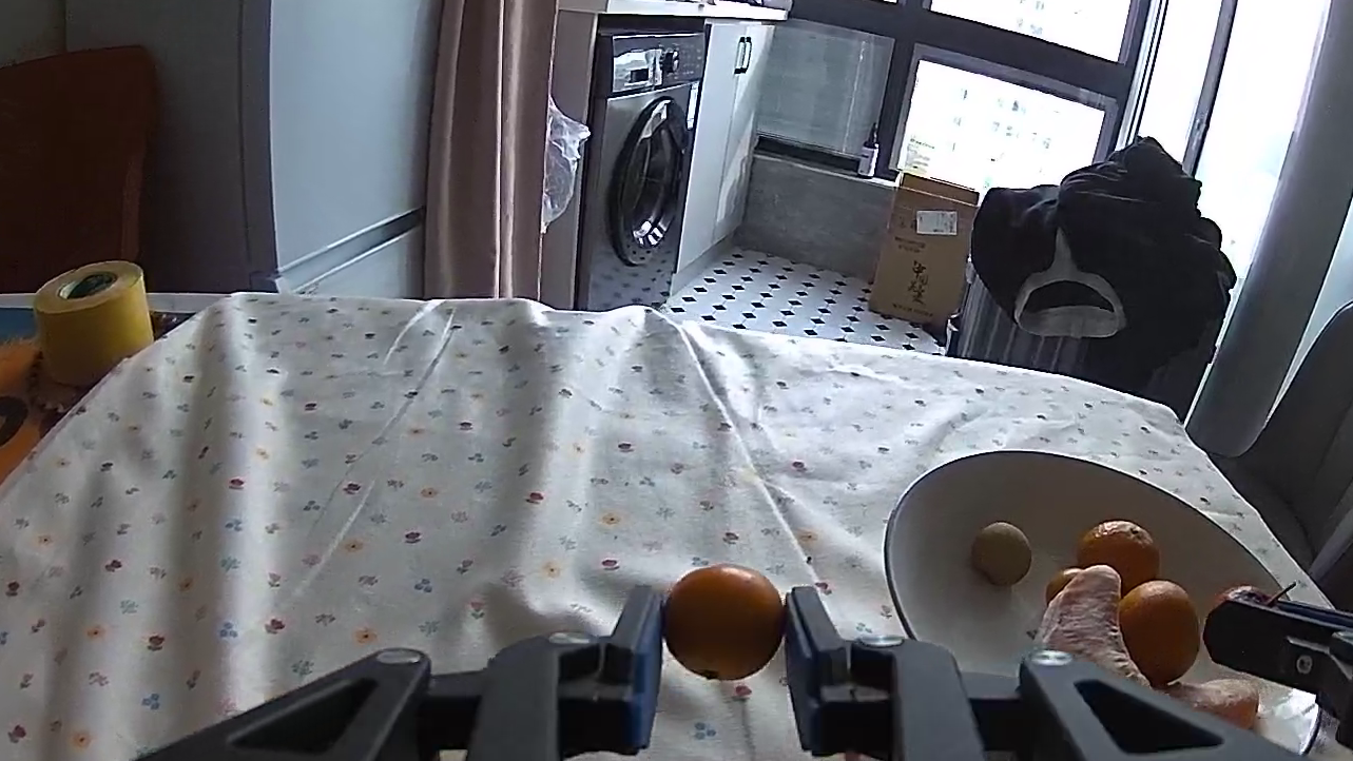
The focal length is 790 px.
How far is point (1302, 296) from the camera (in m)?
1.01
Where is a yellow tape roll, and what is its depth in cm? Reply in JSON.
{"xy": [89, 312], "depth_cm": 33.4}
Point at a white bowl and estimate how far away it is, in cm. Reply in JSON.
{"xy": [1055, 498], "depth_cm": 35.5}
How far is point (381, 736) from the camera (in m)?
0.07
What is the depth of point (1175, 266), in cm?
103.9
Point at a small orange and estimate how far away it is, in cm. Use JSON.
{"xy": [721, 611], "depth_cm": 14.1}
